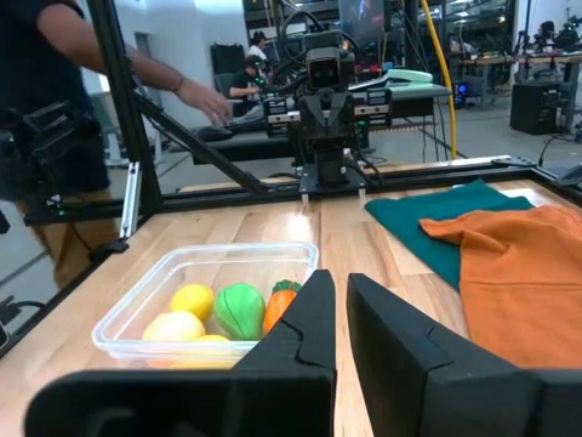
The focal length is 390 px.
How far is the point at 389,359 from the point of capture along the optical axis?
0.229 feet

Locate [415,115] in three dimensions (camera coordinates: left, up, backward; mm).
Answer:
(-331, 273, -1047)

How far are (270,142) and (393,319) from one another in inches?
40.76

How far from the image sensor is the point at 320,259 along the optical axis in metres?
0.529

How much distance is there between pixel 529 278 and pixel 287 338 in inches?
16.80

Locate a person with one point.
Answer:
(30, 61)

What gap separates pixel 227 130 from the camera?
3.830 feet

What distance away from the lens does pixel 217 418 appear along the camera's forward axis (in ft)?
0.121

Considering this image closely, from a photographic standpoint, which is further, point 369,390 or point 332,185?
point 332,185

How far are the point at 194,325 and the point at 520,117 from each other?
4.541m

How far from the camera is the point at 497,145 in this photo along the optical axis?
3.632 meters

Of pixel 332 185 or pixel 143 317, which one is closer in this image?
pixel 143 317

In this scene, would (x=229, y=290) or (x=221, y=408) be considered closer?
(x=221, y=408)

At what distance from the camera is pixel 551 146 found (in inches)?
140.57

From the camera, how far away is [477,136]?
4.019 m

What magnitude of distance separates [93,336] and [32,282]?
248.3 cm

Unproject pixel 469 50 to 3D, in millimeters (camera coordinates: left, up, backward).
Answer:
(-2091, 1963, -4575)

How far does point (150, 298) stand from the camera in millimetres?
384
